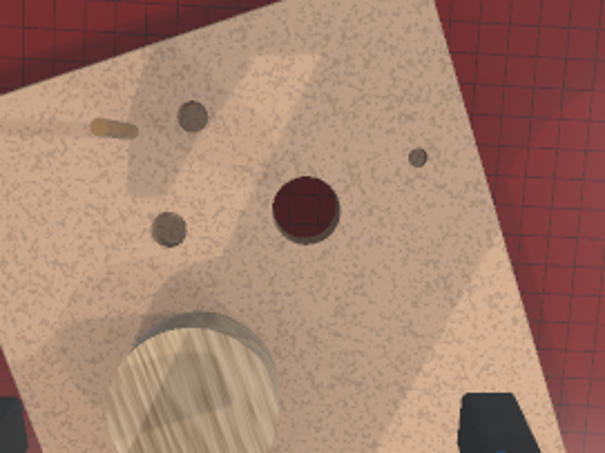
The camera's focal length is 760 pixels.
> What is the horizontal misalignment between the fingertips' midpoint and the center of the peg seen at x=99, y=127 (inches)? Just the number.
2.7
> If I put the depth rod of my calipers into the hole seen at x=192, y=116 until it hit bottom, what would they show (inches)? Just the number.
0.4
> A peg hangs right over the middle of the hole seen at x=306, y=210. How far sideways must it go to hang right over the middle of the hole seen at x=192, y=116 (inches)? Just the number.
1.6
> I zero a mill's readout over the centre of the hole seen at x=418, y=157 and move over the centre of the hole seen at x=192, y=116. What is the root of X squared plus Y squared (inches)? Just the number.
2.5
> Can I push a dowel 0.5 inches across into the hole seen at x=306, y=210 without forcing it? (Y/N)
Y
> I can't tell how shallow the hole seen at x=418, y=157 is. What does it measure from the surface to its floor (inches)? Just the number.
0.2
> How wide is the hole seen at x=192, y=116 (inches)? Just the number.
0.3
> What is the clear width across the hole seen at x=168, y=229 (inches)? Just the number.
0.4
